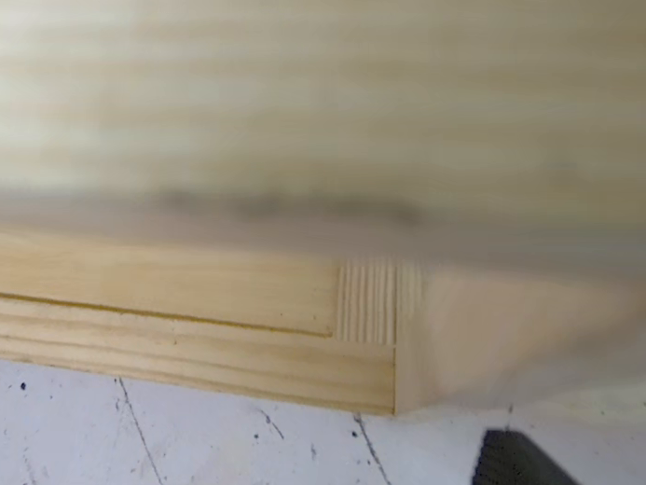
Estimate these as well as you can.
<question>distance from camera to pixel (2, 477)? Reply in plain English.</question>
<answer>Its depth is about 22.8 cm.</answer>
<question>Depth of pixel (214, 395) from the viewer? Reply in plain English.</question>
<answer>The depth is 23.5 cm.</answer>
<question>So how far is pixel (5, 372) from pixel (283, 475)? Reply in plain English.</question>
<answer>Looks like 11.0 cm.</answer>
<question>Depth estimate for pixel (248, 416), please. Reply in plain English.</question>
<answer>Depth: 23.2 cm.</answer>
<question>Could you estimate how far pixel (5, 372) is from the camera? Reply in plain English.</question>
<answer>Estimated at 23.7 cm.</answer>
